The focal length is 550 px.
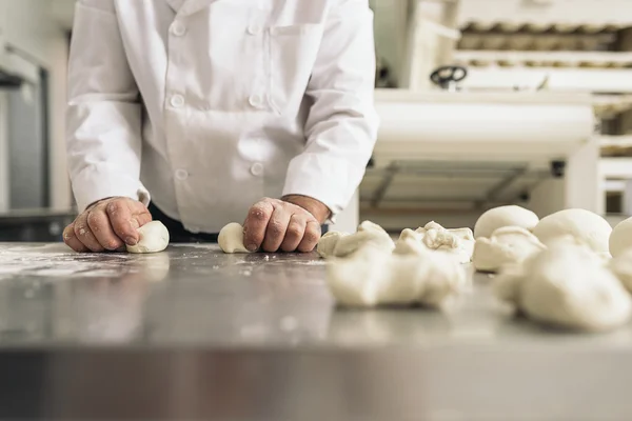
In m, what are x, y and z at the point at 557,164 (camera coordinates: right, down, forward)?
(0.71, -0.13, 1.62)

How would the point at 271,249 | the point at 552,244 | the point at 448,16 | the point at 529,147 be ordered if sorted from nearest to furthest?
the point at 552,244 < the point at 271,249 < the point at 529,147 < the point at 448,16

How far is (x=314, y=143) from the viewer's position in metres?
0.92

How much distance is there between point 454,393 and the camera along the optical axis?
0.76 feet

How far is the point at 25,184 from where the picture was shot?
3.49 metres

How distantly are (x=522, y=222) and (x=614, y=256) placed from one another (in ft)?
0.43

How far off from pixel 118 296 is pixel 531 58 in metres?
2.17

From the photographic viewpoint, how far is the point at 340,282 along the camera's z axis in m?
0.32

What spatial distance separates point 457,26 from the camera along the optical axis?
7.04 feet

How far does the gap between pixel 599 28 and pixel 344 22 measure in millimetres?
1761

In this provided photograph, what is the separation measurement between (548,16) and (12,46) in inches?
103

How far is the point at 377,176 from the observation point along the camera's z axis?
5.42ft

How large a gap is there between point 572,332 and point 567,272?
0.12 feet

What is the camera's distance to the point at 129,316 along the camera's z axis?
0.31m

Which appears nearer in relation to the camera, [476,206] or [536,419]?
[536,419]

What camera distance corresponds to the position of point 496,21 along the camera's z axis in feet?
7.19

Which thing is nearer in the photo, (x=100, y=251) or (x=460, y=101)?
(x=100, y=251)

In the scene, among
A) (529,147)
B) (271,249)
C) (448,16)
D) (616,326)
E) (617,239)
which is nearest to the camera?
(616,326)

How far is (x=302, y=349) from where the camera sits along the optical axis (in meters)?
0.24

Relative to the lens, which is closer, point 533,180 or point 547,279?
point 547,279

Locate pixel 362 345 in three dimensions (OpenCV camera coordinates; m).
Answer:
(0.02, 0.06, 0.24)

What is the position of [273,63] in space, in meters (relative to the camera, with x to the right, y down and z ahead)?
(-0.07, -0.26, 0.97)

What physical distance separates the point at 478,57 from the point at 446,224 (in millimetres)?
792
